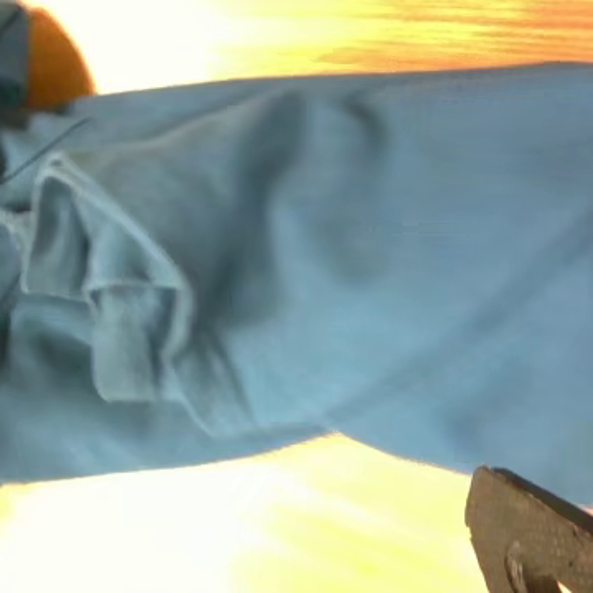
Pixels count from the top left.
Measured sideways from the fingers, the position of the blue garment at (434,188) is 77mm right.
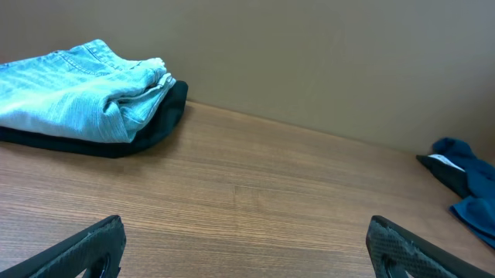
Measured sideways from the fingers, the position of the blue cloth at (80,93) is 201mm left.
